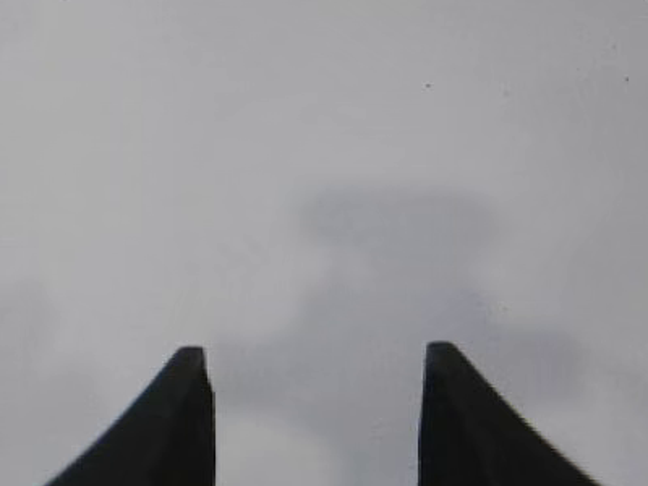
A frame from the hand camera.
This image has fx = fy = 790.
> is the surface at [378, 418] closer than 60 centimetres to the camera
yep
> is the surface at [159, 313] closer than 24 centimetres to the camera
nope
> is the surface at [52, 21] closer than 20 centimetres to the camera
nope
> is the surface at [443, 75] closer than 92 centimetres to the camera
yep
> is the surface at [195, 379] closer than 5 centimetres to the camera
nope
> is the surface at [222, 232] closer than 88 centimetres to the camera
yep
